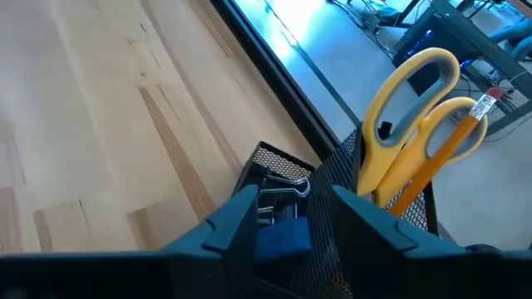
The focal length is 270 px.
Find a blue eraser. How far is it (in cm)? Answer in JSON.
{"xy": [283, 239], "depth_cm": 16.1}
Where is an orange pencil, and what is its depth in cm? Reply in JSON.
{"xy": [421, 178], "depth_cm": 16.2}
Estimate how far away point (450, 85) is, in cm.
15.4
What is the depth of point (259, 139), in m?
0.266
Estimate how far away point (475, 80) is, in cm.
237.0
